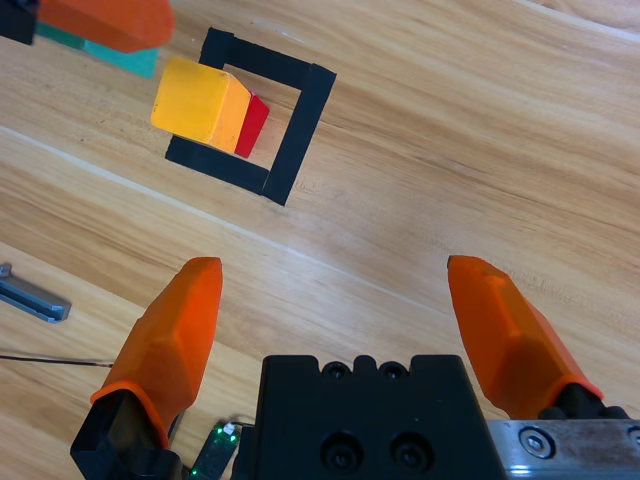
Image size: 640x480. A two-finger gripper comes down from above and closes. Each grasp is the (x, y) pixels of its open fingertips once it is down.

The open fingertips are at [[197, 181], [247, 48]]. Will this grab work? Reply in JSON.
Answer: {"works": true}

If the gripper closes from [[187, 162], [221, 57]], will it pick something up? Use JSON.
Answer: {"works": true}

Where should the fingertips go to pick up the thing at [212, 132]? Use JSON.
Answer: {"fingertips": [[162, 148], [261, 72]]}

